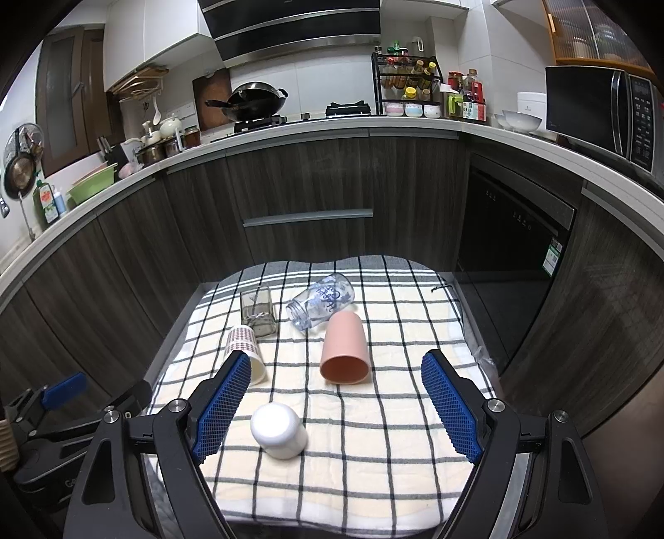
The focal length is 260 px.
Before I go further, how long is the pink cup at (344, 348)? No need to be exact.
The overall length of the pink cup at (344, 348) works out to 5 inches.
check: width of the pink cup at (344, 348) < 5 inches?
Yes.
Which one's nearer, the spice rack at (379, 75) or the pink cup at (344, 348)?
Out of the spice rack at (379, 75) and the pink cup at (344, 348), closest to the camera is the pink cup.
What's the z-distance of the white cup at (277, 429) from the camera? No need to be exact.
The white cup at (277, 429) sits 10 inches from the camera.
